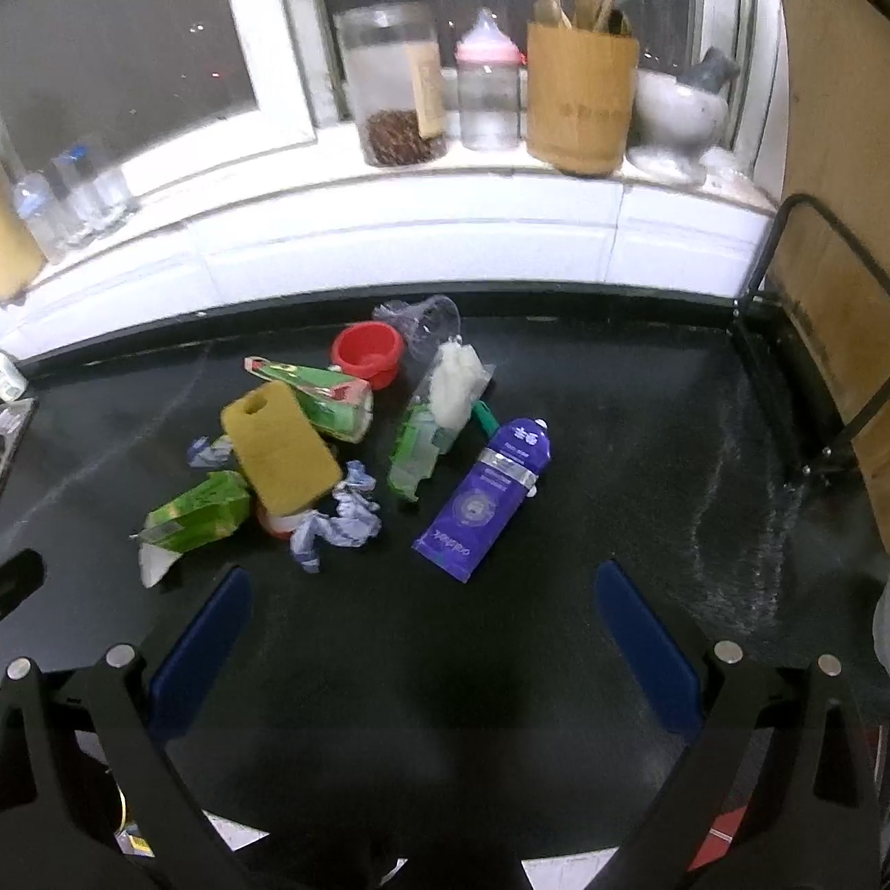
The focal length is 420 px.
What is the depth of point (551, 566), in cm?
30.4
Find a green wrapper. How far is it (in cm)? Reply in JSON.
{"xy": [454, 387], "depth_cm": 32.7}
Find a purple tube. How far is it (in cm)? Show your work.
Position in the image: (488, 490)
Edge pixels: (465, 476), (516, 512)
Size in pixels = √((516 - 465)² + (512 - 476)²) = 62 px
Physical size ≈ 4.9 cm
Depth = focal length · physical size / size in pixels = 420 · 4.9 / 62 = 33.2 cm
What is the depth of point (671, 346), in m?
0.405
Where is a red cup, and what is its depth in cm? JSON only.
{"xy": [368, 353], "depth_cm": 39.7}
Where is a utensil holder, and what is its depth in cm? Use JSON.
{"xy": [580, 103], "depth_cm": 23.7}
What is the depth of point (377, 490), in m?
0.353
